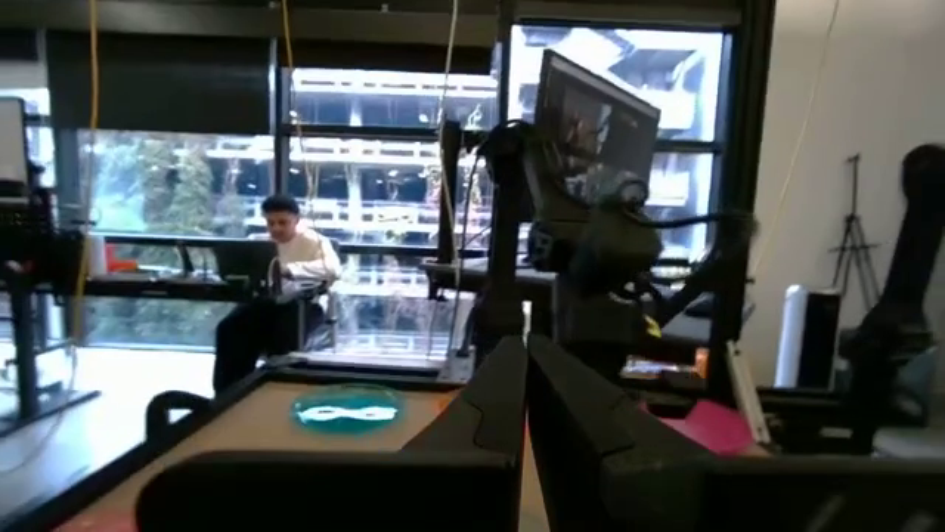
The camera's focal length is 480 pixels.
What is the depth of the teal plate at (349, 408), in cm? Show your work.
Real size ≈ 14.9 cm
Opposite edges: (293, 410), (402, 410)
Size in pixels = 402 - 293 = 109 px
Distance = focal length · real size / size in pixels = 480 · 14.9 / 109 = 65.6 cm
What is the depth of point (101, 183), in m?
3.050
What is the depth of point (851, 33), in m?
2.973
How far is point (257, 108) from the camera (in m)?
2.999
